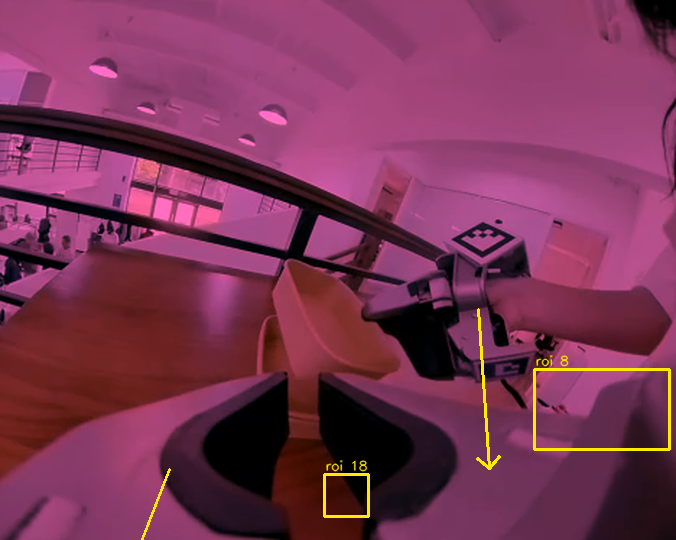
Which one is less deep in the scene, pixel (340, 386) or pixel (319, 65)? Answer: pixel (340, 386)
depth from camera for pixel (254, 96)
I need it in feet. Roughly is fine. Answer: 12 ft
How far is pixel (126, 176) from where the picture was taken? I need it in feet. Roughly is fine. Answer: 12 ft
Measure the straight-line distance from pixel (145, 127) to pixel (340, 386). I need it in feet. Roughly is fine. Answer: 2 ft
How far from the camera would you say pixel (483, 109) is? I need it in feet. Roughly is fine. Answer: 6 ft
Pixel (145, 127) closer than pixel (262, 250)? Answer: yes
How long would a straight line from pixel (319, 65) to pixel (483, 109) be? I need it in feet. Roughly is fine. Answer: 9 ft
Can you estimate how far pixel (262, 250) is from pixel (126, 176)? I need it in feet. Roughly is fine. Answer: 20 ft
